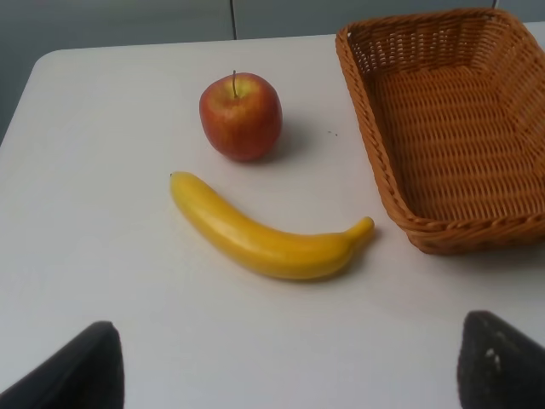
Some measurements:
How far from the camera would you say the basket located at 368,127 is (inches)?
17.8
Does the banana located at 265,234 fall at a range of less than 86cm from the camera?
Yes
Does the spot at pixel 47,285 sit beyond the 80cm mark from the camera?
No
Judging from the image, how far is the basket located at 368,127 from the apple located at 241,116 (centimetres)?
11.4
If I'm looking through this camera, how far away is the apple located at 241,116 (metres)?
0.467
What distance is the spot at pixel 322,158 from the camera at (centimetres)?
51.8
